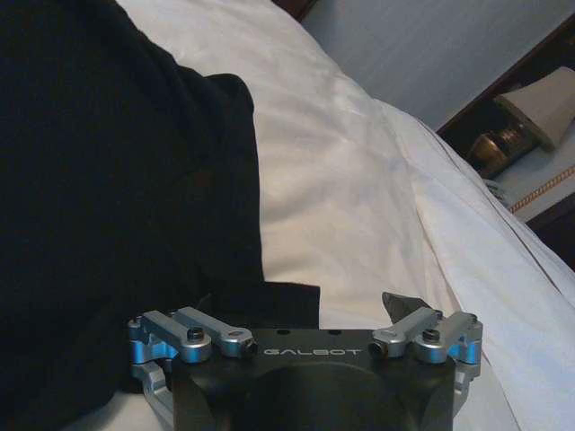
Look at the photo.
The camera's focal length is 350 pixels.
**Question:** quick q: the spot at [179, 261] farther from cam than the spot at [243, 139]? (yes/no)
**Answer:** no

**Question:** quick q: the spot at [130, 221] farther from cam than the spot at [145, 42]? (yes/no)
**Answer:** no

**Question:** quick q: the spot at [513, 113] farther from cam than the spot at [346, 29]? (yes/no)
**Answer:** no

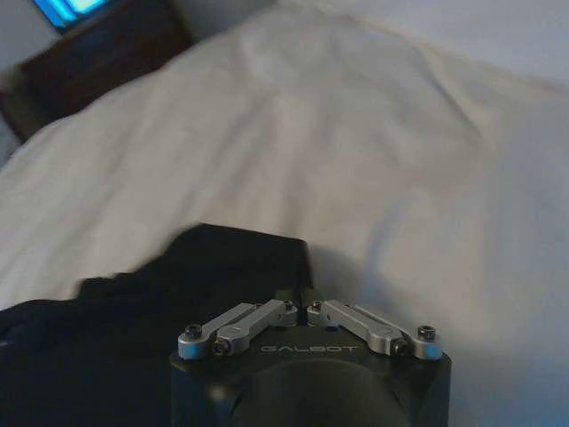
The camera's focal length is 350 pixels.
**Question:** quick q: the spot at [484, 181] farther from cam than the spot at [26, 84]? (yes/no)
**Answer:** no

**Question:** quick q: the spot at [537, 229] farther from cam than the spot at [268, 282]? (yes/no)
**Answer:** no

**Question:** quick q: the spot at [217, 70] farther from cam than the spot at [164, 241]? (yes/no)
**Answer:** yes

